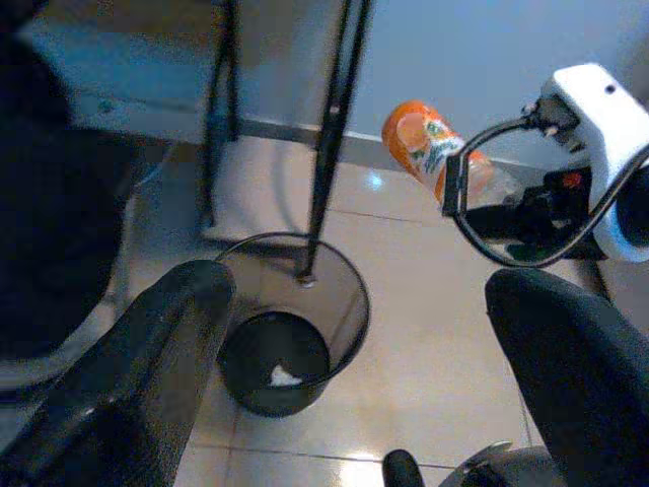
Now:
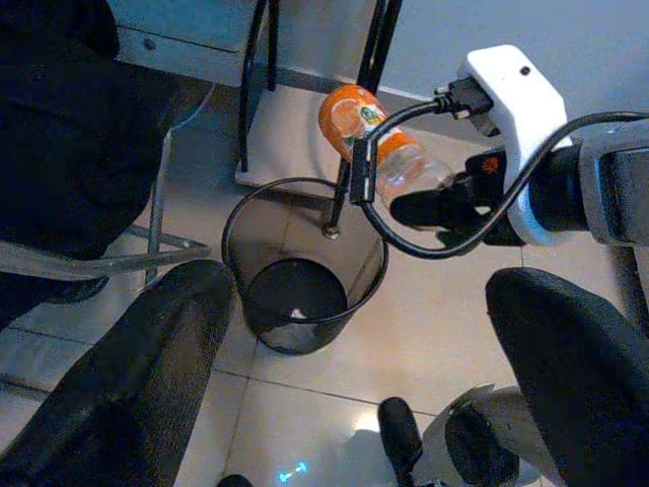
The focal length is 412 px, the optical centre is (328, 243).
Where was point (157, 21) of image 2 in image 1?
[113, 84]
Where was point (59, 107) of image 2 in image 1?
[5, 190]
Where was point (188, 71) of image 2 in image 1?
[148, 131]
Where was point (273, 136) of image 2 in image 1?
[240, 187]
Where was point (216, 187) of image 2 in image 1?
[183, 245]
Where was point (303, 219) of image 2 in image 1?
[277, 271]
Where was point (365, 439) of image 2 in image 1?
out of view
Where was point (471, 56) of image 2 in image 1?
moved
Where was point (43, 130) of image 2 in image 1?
out of view
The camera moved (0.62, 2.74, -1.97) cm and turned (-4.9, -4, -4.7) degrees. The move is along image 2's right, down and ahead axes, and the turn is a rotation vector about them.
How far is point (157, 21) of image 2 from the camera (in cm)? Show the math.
Match in image 1: (113, 84)
Lens distortion: small
Corrected for the turn = (113, 84) rotated by (4.9, 4, 4.7) degrees = (156, 32)
Shift in y = 32 - 21 = 11 px
Pixels from centre = 32 - 243 = -211 px
Depth = (focal length * move down - pixels from centre * move ahead) / shift = (412 * 2.74 - (-211) * (-1.97)) / 11 = (1128.88 - 415.67) / 11 = 713.21 / 11 = 64.8 cm
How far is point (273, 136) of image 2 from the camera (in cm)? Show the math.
Match in image 1: (240, 187)
Lens distortion: small
Corrected for the turn = (240, 187) rotated by (4.9, 4, 4.7) degrees = (275, 146)
Shift in y = 146 - 136 = 10 px
Pixels from centre = 146 - 243 = -97 px
Depth = (focal length * move down - pixels from centre * move ahead) / shift = (412 * 2.74 - (-97) * (-1.97)) / 10 = (1128.88 - 191.09) / 10 = 937.79 / 10 = 93.8 cm
